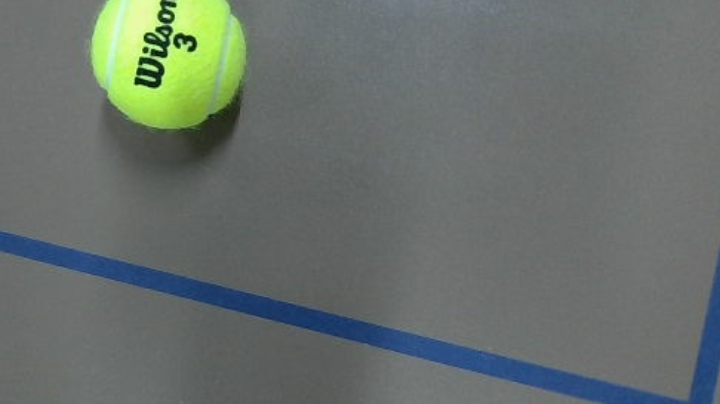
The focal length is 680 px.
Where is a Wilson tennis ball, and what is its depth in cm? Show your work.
Position in the image: (168, 51)
Edges: (105, 94), (230, 11)
Size in the image = sqrt((230 - 105)**2 + (94 - 11)**2) = 150 px
True size ~ 6.5 cm
Distance = focal length * true size / size in the image = 680 * 6.5 / 150 = 29.5 cm
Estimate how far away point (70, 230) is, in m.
0.35
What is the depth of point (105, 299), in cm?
34.2
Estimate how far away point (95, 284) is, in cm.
34.3
